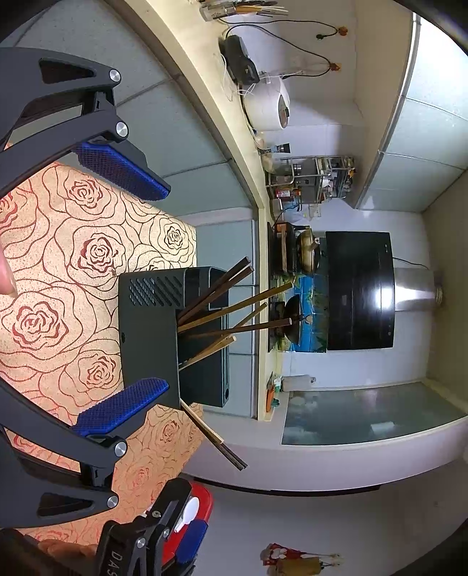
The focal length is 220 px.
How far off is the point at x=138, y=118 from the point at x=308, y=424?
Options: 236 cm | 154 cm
154 cm
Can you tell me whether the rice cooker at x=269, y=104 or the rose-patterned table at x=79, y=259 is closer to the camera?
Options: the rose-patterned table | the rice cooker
the rose-patterned table
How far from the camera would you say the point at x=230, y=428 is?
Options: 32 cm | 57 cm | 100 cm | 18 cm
100 cm
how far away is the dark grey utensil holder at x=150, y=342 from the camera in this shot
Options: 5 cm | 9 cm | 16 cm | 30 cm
30 cm
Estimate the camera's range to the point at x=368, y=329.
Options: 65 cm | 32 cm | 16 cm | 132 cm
132 cm
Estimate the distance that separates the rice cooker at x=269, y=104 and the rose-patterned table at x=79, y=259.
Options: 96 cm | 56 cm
96 cm
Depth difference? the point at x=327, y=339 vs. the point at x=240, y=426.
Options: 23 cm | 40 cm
40 cm
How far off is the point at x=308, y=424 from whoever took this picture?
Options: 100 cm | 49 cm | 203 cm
100 cm
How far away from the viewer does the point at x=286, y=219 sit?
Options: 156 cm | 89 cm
156 cm
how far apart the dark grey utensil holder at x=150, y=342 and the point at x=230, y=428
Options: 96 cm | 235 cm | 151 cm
96 cm
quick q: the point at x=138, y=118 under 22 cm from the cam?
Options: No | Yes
No
